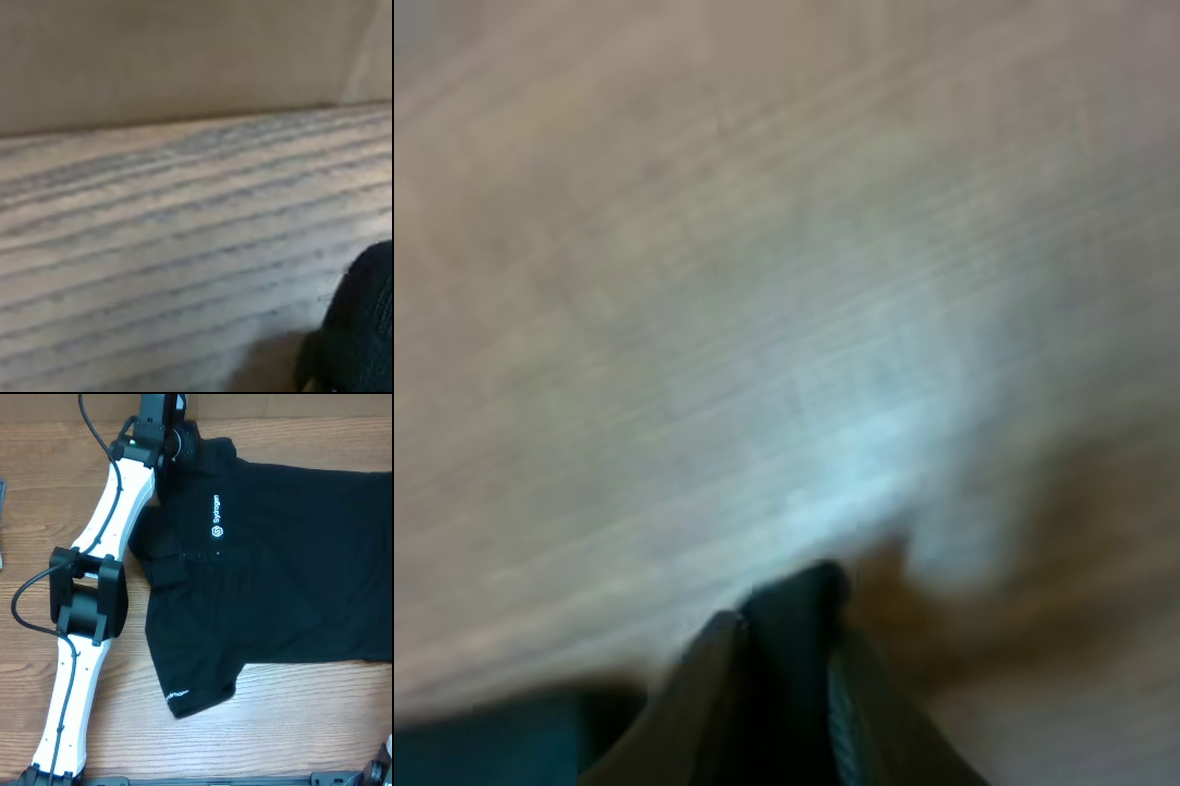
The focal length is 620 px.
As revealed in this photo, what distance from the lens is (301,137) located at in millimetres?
189

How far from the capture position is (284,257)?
0.176 m

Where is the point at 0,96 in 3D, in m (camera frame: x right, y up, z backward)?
(-0.047, 0.025, -0.169)

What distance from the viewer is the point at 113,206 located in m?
0.184

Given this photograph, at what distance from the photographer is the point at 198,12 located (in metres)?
0.141

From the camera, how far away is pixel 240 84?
174mm

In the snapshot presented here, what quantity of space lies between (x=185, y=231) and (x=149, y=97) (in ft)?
0.125

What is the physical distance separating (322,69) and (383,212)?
1.82 inches

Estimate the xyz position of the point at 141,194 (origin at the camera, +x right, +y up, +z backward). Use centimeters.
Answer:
(-1.4, 0.0, -18.5)

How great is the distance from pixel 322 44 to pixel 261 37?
0.017m

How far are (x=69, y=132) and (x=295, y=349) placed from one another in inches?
3.54

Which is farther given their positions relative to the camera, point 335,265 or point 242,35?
point 335,265

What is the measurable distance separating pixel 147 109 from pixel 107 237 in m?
0.037

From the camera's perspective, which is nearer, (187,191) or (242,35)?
(242,35)

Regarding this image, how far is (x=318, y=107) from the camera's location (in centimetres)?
19.1

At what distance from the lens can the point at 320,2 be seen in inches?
5.54

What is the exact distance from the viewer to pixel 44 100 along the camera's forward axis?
17.3 centimetres

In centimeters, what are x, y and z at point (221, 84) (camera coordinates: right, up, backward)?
(0.7, 3.1, -17.3)

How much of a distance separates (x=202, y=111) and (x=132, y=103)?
0.021m

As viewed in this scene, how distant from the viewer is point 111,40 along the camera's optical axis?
5.89 inches
